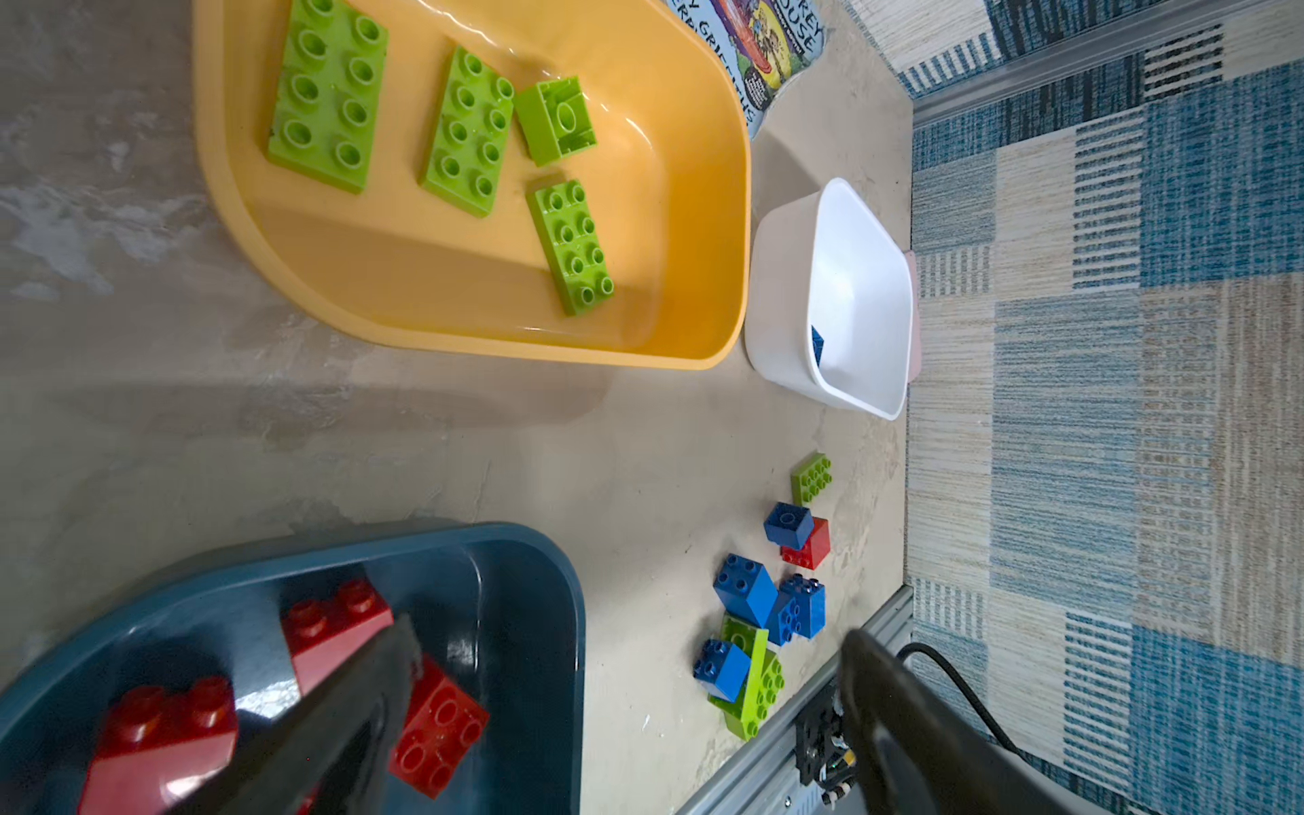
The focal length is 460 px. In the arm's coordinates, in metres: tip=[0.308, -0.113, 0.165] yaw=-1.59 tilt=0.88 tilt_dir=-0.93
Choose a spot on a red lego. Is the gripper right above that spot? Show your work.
Red lego: pixel (445, 720)
Spot straight below the gripper: (405, 527)
Offset right in the picture ≈ 0.003 m
Offset up in the picture ≈ -0.064 m
Picture right, in the arm's axes = (cos(yaw), sin(yaw)) = (cos(-1.59), sin(-1.59)) = (-0.019, -1.000)
Picture up, in the arm's axes = (-sin(yaw), cos(yaw)) = (1.000, -0.019)
Move = offset right × picture right + offset up × picture up = 0.003 × (-0.019, -1.000) + (-0.064) × (1.000, -0.019) = (-0.064, -0.002) m
Goal = tip + move = (0.308, -0.113) + (-0.064, -0.002) = (0.244, -0.115) m
Length of the move = √((-0.064)² + (-0.002)²) = 0.064 m
Lined up (within 0.02 m)? 0.064 ≥ 0.02, so no
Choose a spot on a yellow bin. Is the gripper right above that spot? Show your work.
Yellow bin: pixel (409, 273)
Spot straight below the gripper: (405, 527)
Offset right in the picture ≈ -0.001 m
Offset up in the picture ≈ 0.104 m
Picture right, in the arm's axes = (cos(yaw), sin(yaw)) = (cos(-1.59), sin(-1.59)) = (-0.019, -1.000)
Picture up, in the arm's axes = (-sin(yaw), cos(yaw)) = (1.000, -0.019)
Move = offset right × picture right + offset up × picture up = -0.001 × (-0.019, -1.000) + 0.104 × (1.000, -0.019) = (0.104, -0.001) m
Goal = tip + move = (0.308, -0.113) + (0.104, -0.001) = (0.412, -0.114) m
Length of the move = √(0.104² + (-0.001)²) = 0.104 m
Lined up (within 0.02 m)? 0.104 ≥ 0.02, so no
